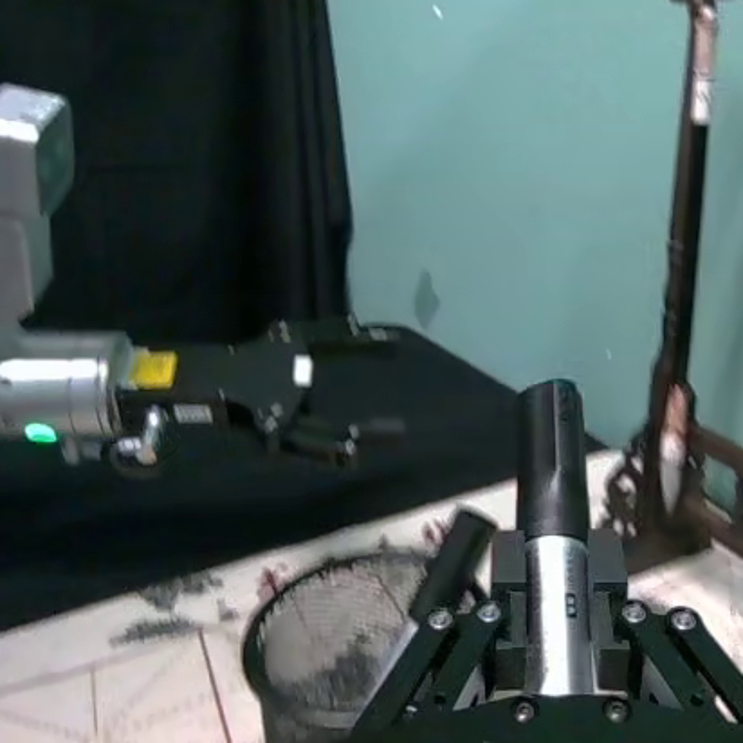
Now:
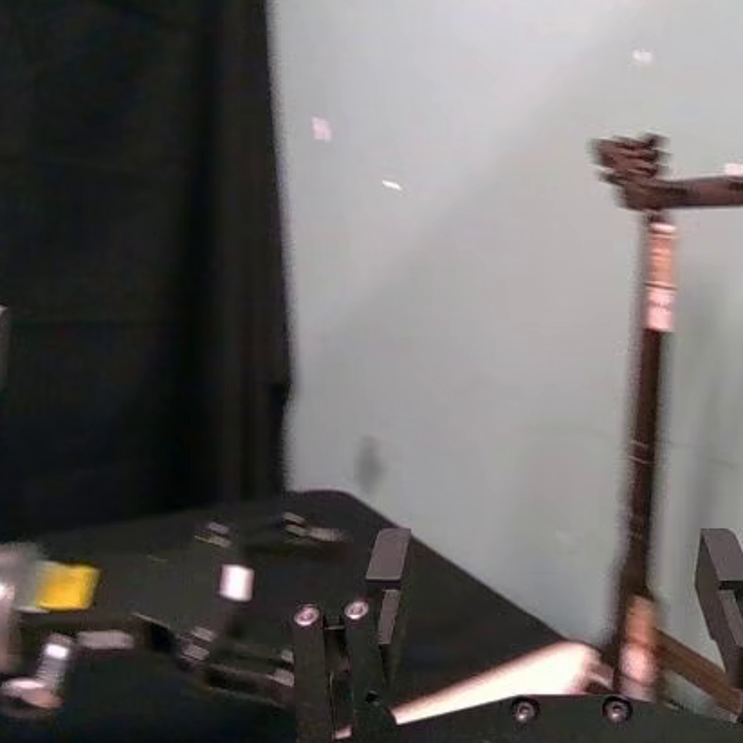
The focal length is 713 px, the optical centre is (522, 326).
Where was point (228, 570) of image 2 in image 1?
[297, 360]
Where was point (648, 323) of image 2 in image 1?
[690, 115]
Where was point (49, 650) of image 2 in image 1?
[149, 417]
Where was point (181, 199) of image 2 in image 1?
[229, 39]
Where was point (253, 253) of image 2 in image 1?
[303, 94]
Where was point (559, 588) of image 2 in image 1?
[603, 403]
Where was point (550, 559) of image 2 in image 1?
[595, 377]
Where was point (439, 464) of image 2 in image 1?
[489, 293]
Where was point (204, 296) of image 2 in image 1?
[259, 139]
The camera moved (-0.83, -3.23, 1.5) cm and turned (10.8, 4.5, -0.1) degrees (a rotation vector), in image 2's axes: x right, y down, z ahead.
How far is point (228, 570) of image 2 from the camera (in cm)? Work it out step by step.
Match in image 1: (297, 360)
Lens distortion: small
Corrected for the turn = (297, 360) rotated by (-10.8, -4.5, 0.1) degrees = (226, 500)
Parallax in y = 500 - 570 = -70 px
Pixels from centre = 500 - 326 = 174 px
Depth = (focal length * move down - pixels from centre * move ahead) / parallax = (713 * (-3.23) - 174 * 1.5) / (-70) = (-2302.99 - 261) / (-70) = -2563.99 / (-70) = 36.6 cm
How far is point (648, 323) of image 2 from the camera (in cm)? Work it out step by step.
Match in image 1: (690, 115)
Lens distortion: small
Corrected for the turn = (690, 115) rotated by (-10.8, -4.5, 0.1) degrees = (627, 257)
Parallax in y = 257 - 323 = -66 px
Pixels from centre = 257 - 326 = -69 px
Depth = (focal length * move down - pixels from centre * move ahead) / parallax = (713 * (-3.23) - (-69) * 1.5) / (-66) = (-2302.99 - (-103.5)) / (-66) = -2199.49 / (-66) = 33.3 cm
